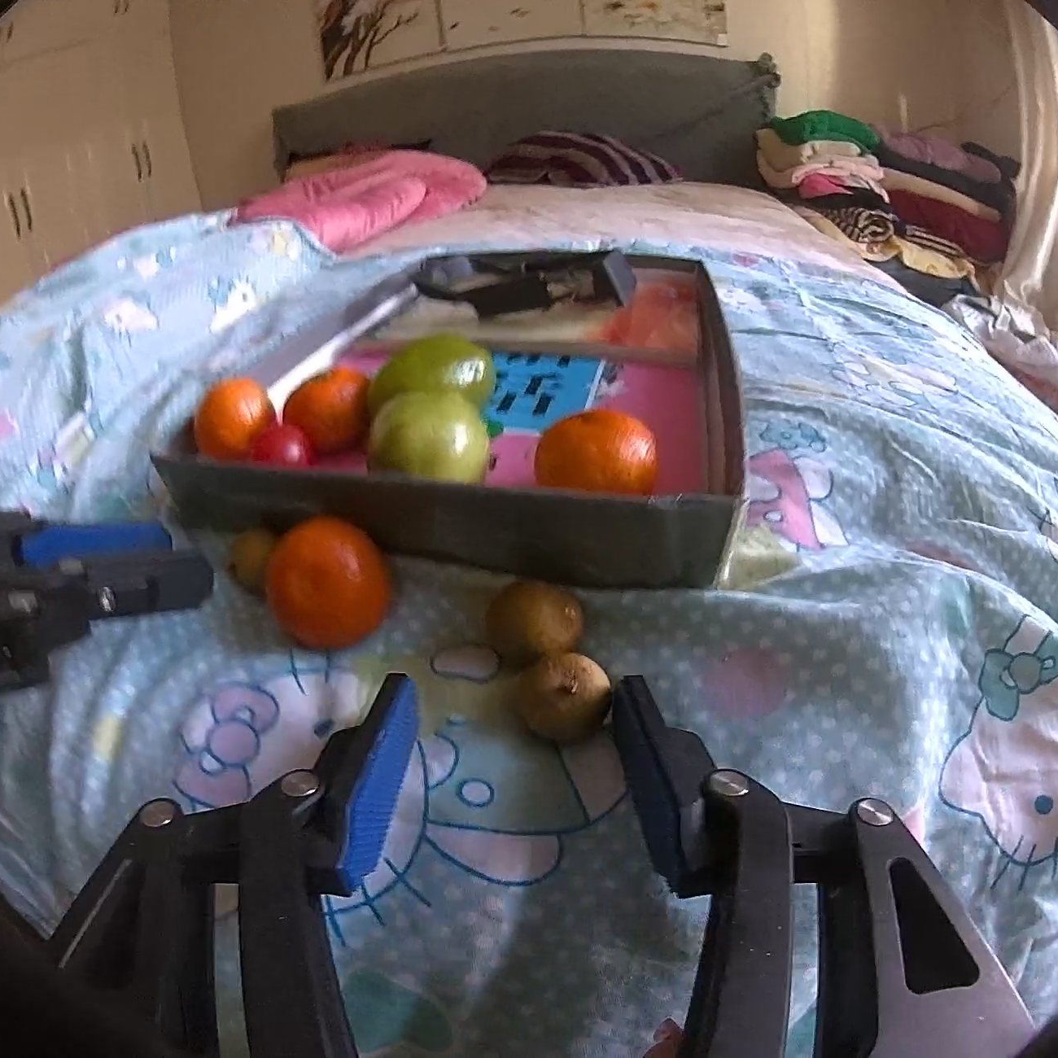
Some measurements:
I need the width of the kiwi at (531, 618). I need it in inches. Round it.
1in
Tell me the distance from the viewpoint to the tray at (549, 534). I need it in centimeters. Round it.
13cm
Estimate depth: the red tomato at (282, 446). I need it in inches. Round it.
7in
